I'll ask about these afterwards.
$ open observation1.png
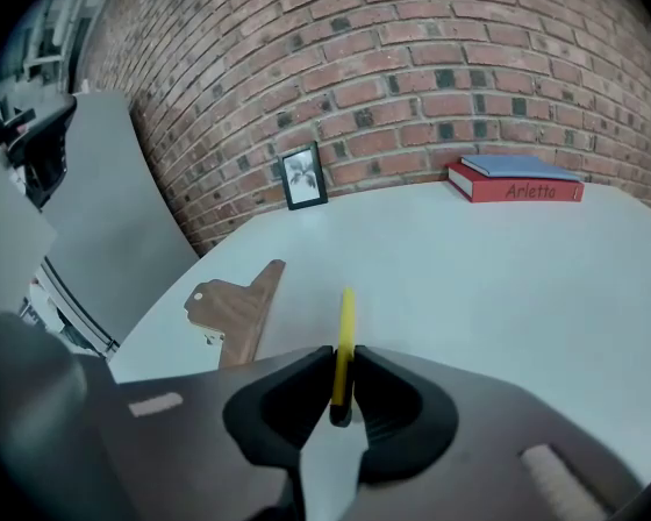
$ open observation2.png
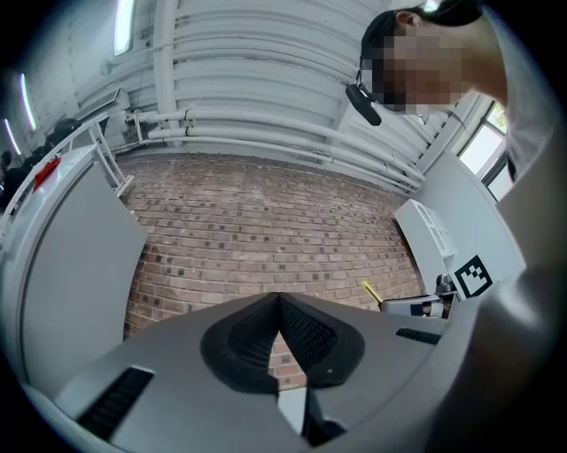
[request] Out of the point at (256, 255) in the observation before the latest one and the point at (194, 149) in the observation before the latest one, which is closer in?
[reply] The point at (256, 255) in the observation before the latest one.
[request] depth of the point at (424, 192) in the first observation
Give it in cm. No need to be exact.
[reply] Roughly 31 cm.
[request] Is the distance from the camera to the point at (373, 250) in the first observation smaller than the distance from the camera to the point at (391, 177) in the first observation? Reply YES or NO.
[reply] YES.
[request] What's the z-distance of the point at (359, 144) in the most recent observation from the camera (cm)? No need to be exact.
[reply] Roughly 121 cm.
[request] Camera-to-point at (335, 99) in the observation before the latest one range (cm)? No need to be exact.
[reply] Roughly 31 cm.
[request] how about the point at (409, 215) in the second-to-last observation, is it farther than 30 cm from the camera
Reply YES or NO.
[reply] NO.
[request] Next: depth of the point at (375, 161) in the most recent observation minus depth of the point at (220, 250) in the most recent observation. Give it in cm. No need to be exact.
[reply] Roughly 73 cm.
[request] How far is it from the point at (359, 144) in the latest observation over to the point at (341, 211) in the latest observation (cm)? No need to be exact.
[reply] Roughly 83 cm.
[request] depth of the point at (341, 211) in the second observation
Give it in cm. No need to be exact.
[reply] Roughly 115 cm.
